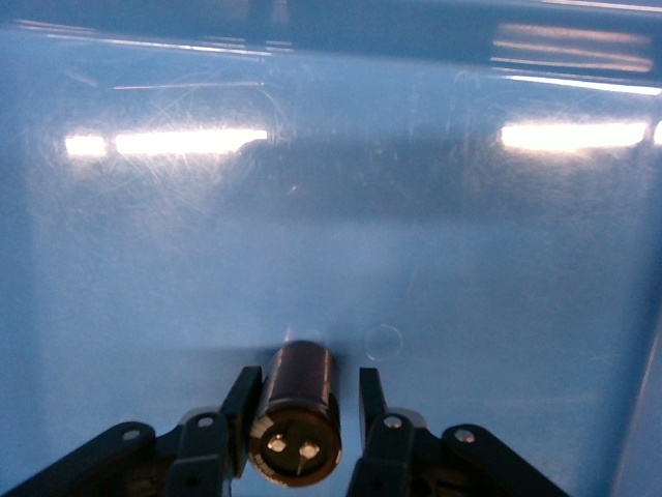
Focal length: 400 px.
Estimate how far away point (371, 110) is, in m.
0.145
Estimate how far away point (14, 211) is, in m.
0.150
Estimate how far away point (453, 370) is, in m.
0.169
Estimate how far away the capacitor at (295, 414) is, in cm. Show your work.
Actual span: about 2.6 cm
Edges: (257, 414), (338, 414)
Span in pixels = 338 - 257 = 81 px
Depth = focal length * actual span / span in pixels = 400 * 2.6 / 81 = 12.8 cm
